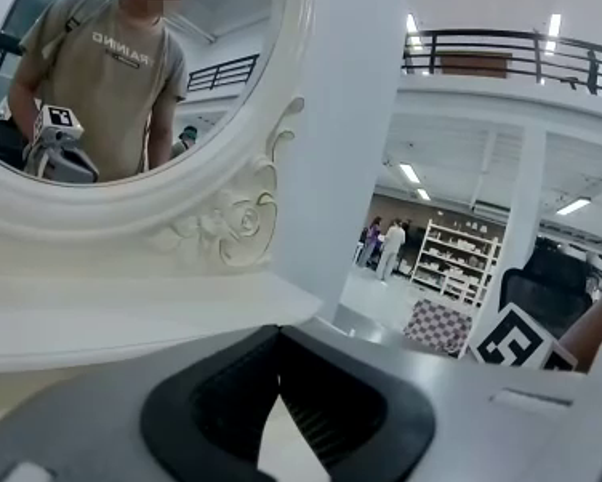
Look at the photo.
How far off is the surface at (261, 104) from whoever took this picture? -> ~0.323 metres
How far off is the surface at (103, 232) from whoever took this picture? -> ~0.204 metres
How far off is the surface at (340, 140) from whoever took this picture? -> ~0.573 metres
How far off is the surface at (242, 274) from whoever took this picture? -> ~0.415 metres
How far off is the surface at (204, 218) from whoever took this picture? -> ~0.319 metres
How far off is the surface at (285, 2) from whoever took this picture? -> ~0.297 metres
